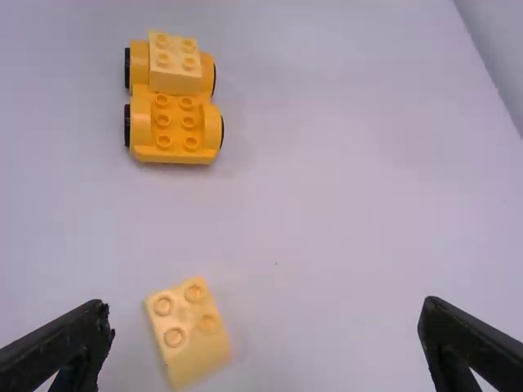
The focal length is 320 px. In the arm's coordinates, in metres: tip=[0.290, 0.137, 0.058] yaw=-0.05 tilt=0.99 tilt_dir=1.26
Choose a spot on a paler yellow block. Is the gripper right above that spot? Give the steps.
Paler yellow block: pixel (176, 75)
Spot straight below the gripper: (206, 338)
Error right in the image ~ -0.036 m
Error up in the image ~ 0.148 m
Image right, in the arm's axes = (cos(yaw), sin(yaw)) = (cos(-0.05), sin(-0.05)) = (0.999, -0.050)
Image up, in the arm's axes = (-sin(yaw), cos(yaw)) = (0.050, 0.999)
Move = error right * image right + error up * image up = -0.036 * (0.999, -0.050) + 0.148 * (0.050, 0.999) = (-0.029, 0.150) m
Goal = tip + move = (0.290, 0.137) + (-0.029, 0.150) = (0.261, 0.287) m
Length of the move = sqrt((-0.029)**2 + 0.150**2) = 0.153 m
Lined up (within 0.02 m)? 0.153 >= 0.02, so no
